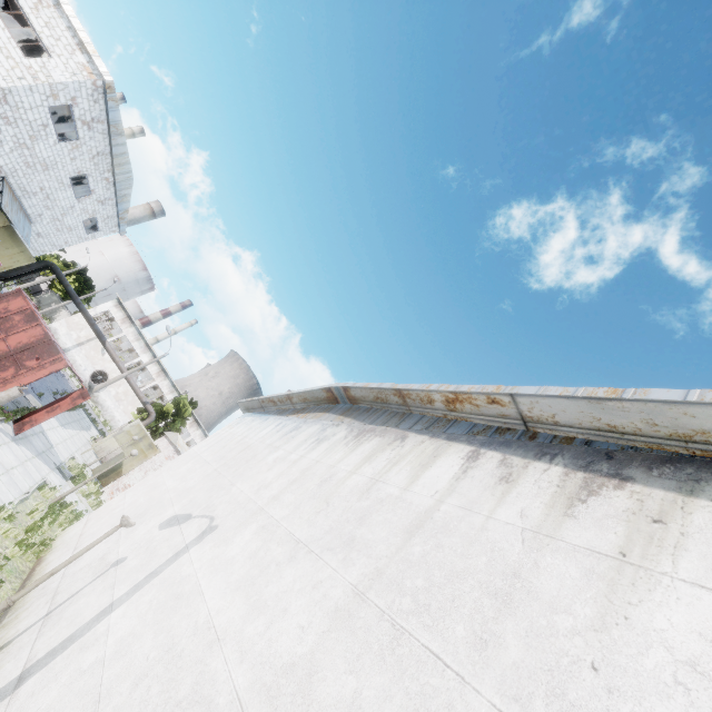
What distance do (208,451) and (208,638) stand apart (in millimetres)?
9705

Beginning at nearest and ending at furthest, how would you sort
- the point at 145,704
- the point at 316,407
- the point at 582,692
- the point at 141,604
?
the point at 582,692 → the point at 145,704 → the point at 141,604 → the point at 316,407

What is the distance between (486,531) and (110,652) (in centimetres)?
536

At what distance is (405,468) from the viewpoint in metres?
5.47

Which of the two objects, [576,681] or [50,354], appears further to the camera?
[50,354]

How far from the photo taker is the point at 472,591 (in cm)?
313

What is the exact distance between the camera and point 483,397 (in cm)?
524

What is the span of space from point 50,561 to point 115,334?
74935 millimetres

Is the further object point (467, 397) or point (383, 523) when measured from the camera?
point (467, 397)

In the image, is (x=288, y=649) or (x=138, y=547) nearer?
(x=288, y=649)

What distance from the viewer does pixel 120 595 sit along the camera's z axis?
6.23 m

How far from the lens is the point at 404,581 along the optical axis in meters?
3.58

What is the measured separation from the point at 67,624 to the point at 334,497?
17.4 ft

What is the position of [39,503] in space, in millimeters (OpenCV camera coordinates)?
(-11690, 5444, 13148)

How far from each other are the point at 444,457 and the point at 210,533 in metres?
4.70

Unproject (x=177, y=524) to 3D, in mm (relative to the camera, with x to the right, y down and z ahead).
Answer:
(-4007, 3782, 7988)

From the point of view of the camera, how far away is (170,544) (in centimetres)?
717

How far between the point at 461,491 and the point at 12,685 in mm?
7239

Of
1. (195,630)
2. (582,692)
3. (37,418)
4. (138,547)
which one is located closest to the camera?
(582,692)

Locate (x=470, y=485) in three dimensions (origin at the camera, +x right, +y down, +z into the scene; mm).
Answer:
(1410, 1603, 4402)

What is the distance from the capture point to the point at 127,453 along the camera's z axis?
82.6ft

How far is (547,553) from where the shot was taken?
10.2ft

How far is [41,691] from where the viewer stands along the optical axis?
4.83 metres
